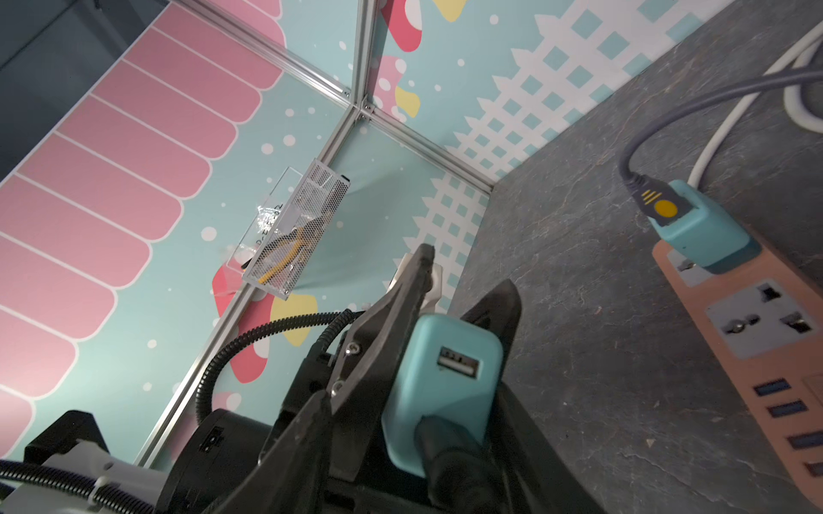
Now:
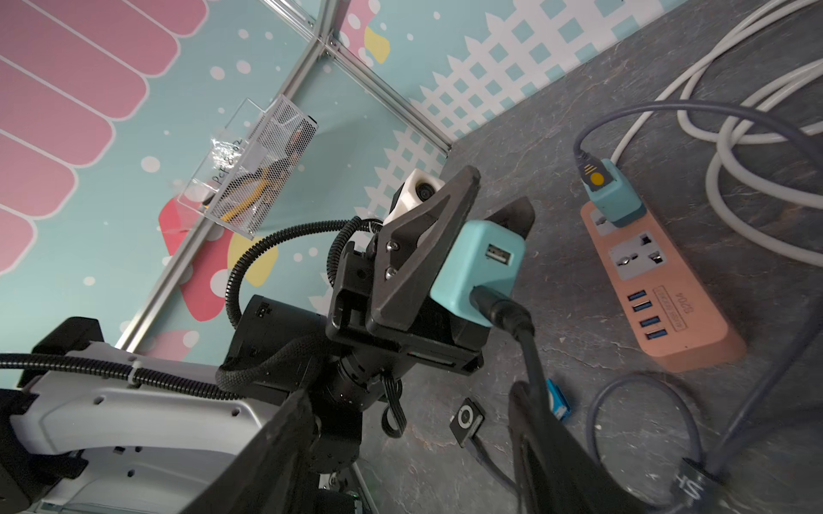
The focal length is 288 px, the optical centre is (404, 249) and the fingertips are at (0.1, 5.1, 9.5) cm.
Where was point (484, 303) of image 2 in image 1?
[428, 450]
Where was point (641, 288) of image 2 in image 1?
[779, 376]
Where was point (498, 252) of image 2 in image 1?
[459, 359]
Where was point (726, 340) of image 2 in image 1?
out of view
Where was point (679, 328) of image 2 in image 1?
out of view
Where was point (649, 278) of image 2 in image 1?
[790, 358]
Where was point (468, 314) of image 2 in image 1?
[409, 465]
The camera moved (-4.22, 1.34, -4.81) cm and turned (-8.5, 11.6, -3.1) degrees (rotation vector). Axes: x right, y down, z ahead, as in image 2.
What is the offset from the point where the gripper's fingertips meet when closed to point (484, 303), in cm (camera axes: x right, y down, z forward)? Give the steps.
In image 1: (428, 450)
Lens distortion: small
Without the rotation = (428, 450) rotated by (8.5, -11.6, 3.1) degrees = (361, 393)
Disparity in x = 361 - 484 = -123 px
Pixels from centre = 361 - 404 = -43 px
Depth = (focal length * move right - pixels from centre * move ahead) / disparity = (288 * (-4.22) - (-43) * (-4.81)) / (-123) = (-1215.36 - 206.83) / (-123) = -1422.19 / (-123) = 11.6 cm
Right of the camera ≈ 3.2 cm
Down from the camera ≈ 2.0 cm
From the fingertips = (right, down, depth) - fingertips = (3.2, 2.0, 11.6) - (0.1, 5.1, 9.5) = (3.1, -3.1, 2.1) cm
Would the fingertips close on that exact spot? no
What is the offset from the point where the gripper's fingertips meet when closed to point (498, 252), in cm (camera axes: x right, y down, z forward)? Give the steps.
In image 1: (459, 359)
Lens distortion: small
Without the rotation = (459, 359) rotated by (8.5, -11.6, 3.1) degrees = (394, 312)
Disparity in x = 394 - 498 = -104 px
Pixels from centre = 394 - 404 = -10 px
Depth = (focal length * move right - pixels from centre * move ahead) / disparity = (288 * (-4.22) - (-10) * (-4.81)) / (-104) = (-1215.36 - 48.1) / (-104) = -1263.46 / (-104) = 12.1 cm
Right of the camera = (x - centre x) * depth / focal length = (498 - 404) * 12.1 / 288 = 3.9 cm
Down from the camera = (y - centre y) * depth / focal length = (252 - 249) * 12.1 / 288 = 0.1 cm
From the fingertips = (right, down, depth) - fingertips = (3.9, 0.1, 12.1) - (0.1, 5.1, 9.5) = (3.8, -5.0, 2.6) cm
Would the fingertips close on that exact spot? no
